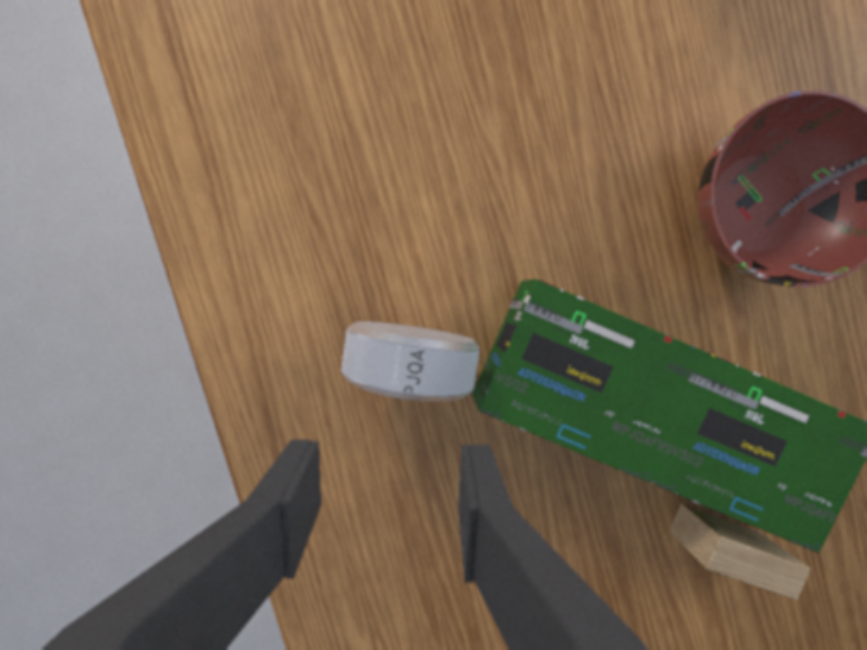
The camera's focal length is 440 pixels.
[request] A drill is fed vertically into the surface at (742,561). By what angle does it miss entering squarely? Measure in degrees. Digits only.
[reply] 0
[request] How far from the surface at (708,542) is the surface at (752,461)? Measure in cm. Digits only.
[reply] 6.4
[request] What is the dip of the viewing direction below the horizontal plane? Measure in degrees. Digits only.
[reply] 86
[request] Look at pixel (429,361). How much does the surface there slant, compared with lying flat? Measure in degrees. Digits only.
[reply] 15
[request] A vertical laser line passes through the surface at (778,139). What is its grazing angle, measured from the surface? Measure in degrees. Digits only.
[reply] 48
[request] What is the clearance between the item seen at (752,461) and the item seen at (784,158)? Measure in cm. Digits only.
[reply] 5.6
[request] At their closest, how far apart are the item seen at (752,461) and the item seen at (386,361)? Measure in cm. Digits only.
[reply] 0.8
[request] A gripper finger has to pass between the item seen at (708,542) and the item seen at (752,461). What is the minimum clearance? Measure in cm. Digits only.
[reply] 1.2
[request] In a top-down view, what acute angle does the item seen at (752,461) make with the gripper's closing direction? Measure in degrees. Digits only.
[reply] 21
